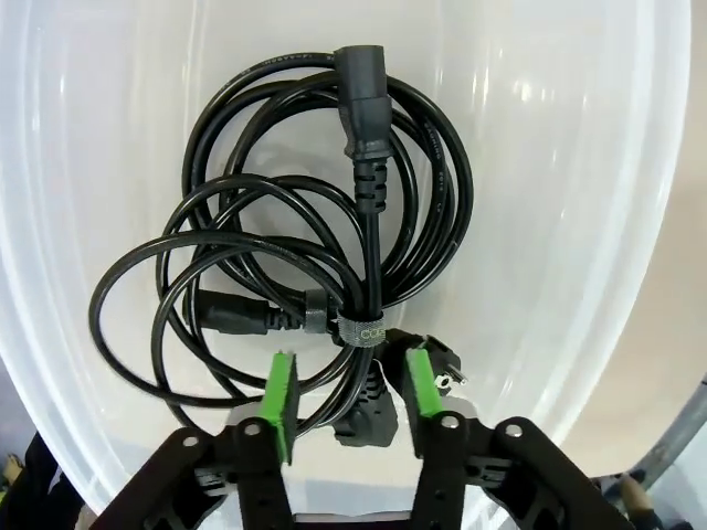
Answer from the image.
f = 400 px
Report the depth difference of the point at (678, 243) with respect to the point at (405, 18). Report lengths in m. 0.065 m
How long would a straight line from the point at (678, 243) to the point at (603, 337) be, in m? 0.094 m
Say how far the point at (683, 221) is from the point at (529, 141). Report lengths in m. 0.150 m
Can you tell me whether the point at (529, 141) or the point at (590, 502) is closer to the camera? The point at (590, 502)
